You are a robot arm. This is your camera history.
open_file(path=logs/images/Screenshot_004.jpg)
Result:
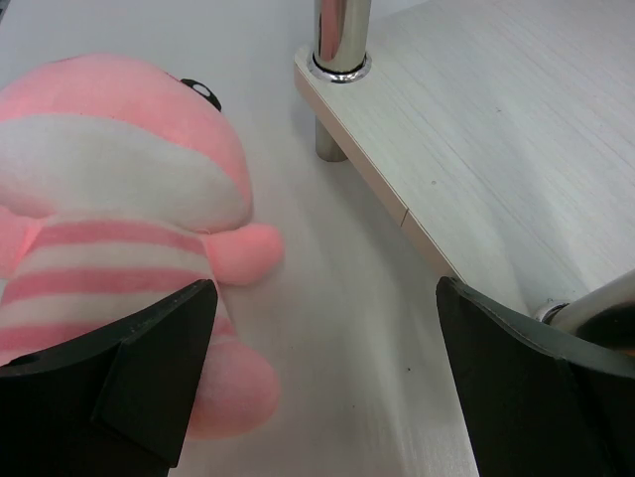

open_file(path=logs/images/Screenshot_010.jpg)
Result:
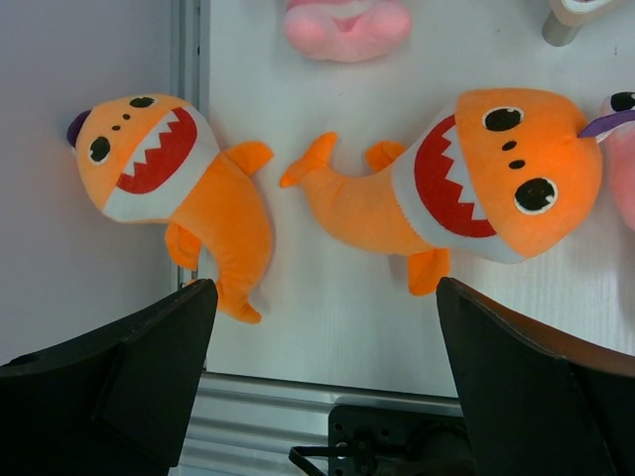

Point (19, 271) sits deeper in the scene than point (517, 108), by 5cm.
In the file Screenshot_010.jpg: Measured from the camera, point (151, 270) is 42cm away.
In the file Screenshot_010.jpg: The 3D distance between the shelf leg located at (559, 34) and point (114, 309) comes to 45cm.
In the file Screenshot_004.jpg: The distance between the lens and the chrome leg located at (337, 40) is 17cm.
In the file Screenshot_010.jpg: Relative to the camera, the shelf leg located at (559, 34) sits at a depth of 29cm.
